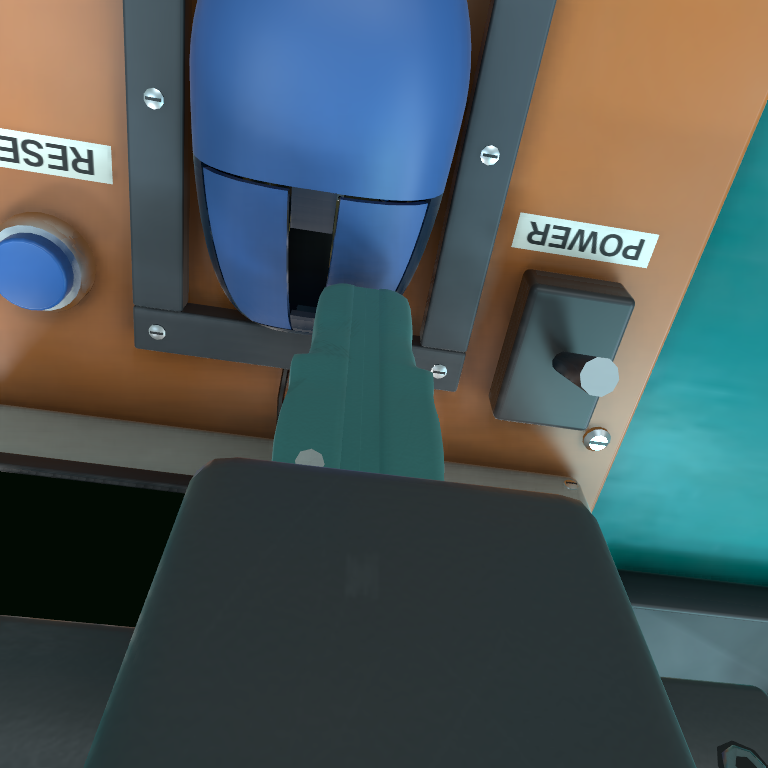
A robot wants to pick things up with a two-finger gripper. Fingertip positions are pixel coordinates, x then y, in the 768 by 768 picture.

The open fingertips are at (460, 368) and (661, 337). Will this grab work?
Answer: Yes

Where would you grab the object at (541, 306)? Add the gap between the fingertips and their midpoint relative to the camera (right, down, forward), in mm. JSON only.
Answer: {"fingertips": [[470, 345], [645, 370]], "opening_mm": 53, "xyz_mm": [51, -8, 196]}

